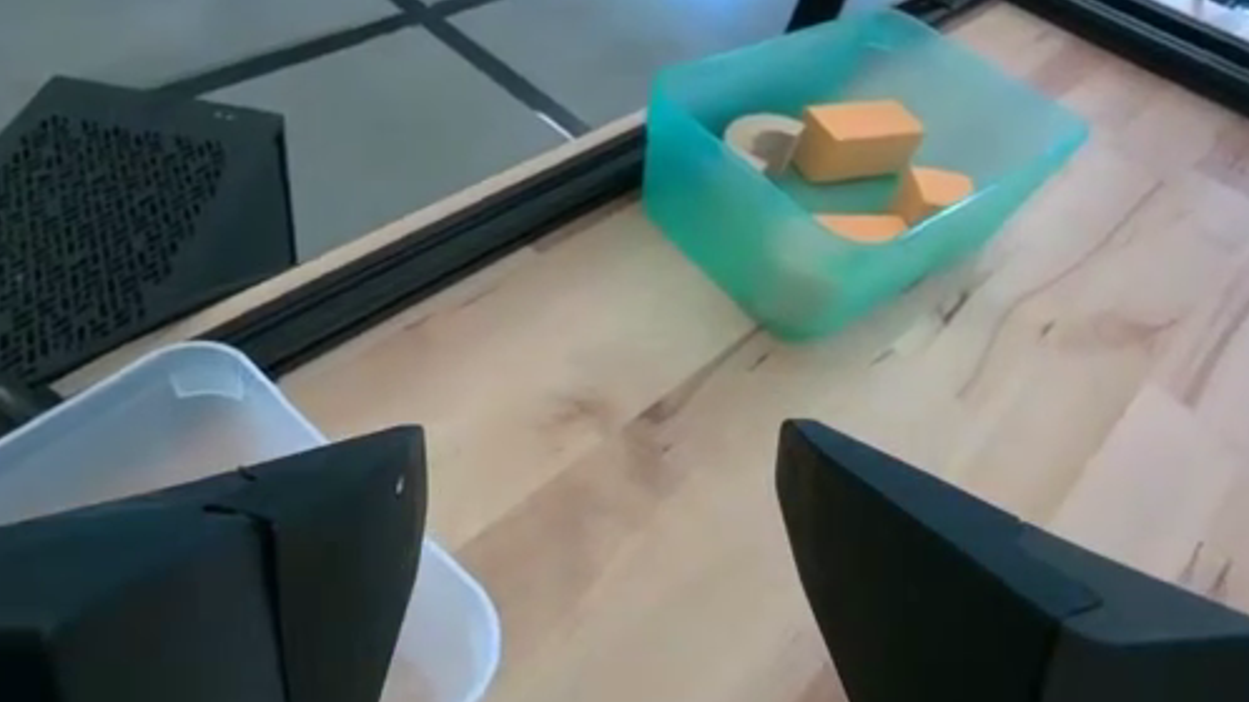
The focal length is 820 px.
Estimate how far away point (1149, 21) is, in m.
0.61
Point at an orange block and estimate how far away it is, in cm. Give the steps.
Position in the image: (864, 134)
Edges: (799, 145), (922, 135)
Span in the image = √((922 - 799)² + (145 - 135)²) = 123 px
Physical span ≈ 6.5 cm
Distance = focal length × physical span / span in the image = 820 × 6.5 / 123 = 43.3 cm
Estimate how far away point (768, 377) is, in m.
0.34
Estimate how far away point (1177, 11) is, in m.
0.61
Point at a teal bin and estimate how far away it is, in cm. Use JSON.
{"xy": [803, 277], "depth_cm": 32.0}
